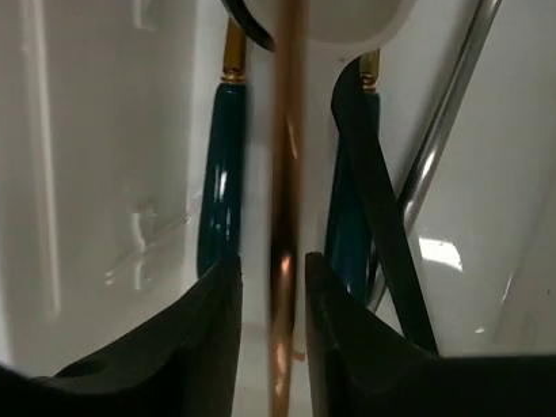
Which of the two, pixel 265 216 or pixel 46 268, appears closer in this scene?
pixel 46 268

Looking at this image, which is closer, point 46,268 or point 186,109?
point 46,268

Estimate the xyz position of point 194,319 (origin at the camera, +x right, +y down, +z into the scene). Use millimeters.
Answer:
(-15, 20, 99)

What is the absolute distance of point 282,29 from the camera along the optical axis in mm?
130

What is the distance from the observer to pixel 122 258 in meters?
0.174

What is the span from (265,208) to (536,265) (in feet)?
0.308

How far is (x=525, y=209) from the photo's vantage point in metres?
0.171

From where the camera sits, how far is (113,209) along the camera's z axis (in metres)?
0.161

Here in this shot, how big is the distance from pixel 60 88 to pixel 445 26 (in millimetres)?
109

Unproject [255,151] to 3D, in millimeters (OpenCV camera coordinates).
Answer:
(-8, -20, 192)

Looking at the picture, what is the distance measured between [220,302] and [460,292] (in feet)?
0.347

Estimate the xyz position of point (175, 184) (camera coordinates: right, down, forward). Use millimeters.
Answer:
(-37, -9, 196)

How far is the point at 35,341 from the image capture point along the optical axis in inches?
5.56

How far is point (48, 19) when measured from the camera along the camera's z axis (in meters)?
0.116

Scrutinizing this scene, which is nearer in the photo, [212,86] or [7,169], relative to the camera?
[7,169]

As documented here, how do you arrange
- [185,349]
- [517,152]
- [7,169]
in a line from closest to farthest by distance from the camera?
[185,349]
[7,169]
[517,152]

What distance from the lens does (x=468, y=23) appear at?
0.507 feet

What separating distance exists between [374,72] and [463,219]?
0.191ft

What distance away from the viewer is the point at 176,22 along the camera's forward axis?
0.169 m

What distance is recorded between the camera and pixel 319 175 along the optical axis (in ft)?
0.521

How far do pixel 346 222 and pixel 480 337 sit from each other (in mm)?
72

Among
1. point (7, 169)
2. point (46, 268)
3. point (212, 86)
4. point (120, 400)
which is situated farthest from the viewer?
point (212, 86)

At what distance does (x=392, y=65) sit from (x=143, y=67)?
0.076 meters
